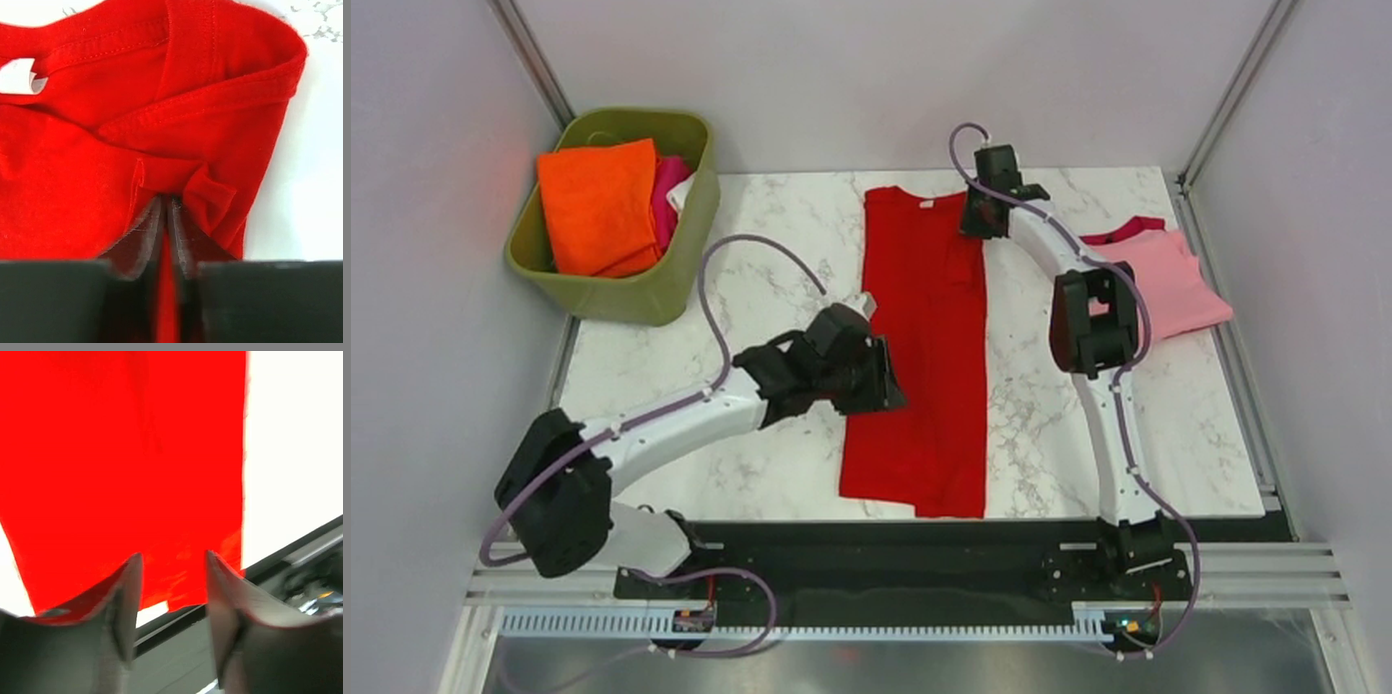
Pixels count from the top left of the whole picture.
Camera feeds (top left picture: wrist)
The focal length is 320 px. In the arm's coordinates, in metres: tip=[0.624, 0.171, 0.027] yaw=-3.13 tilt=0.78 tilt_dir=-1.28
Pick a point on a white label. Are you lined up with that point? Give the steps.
White label: at (15, 75)
Where the gripper would land, going straight down: (167, 203)
Gap right in the picture ≈ -0.071 m
Gap up in the picture ≈ 0.061 m
Picture right, in the arm's axes = (cos(yaw), sin(yaw)) = (cos(-3.13), sin(-3.13)) = (-1.000, -0.012)
Picture up, in the arm's axes = (-sin(yaw), cos(yaw)) = (0.012, -1.000)
Move = gap right × picture right + gap up × picture up = -0.071 × (-1.000, -0.012) + 0.061 × (0.012, -1.000) = (0.072, -0.060) m
Goal = tip + move = (0.624, 0.171) + (0.072, -0.060) = (0.696, 0.111) m
Length of the move = √(0.072² + (-0.060)²) = 0.094 m
Lined up (within 0.02 m)? 0.094 ≥ 0.02, so no
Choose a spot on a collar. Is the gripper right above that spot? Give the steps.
Collar: at (117, 35)
Where the gripper would land, going straight down: (167, 203)
Gap right in the picture ≈ -0.021 m
Gap up in the picture ≈ 0.077 m
Picture right, in the arm's axes = (cos(yaw), sin(yaw)) = (cos(-3.13), sin(-3.13)) = (-1.000, -0.012)
Picture up, in the arm's axes = (-sin(yaw), cos(yaw)) = (0.012, -1.000)
Move = gap right × picture right + gap up × picture up = -0.021 × (-1.000, -0.012) + 0.077 × (0.012, -1.000) = (0.022, -0.077) m
Goal = tip + move = (0.624, 0.171) + (0.022, -0.077) = (0.646, 0.094) m
Length of the move = √(0.022² + (-0.077)²) = 0.080 m
Lined up (within 0.02 m)? 0.080 ≥ 0.02, so no
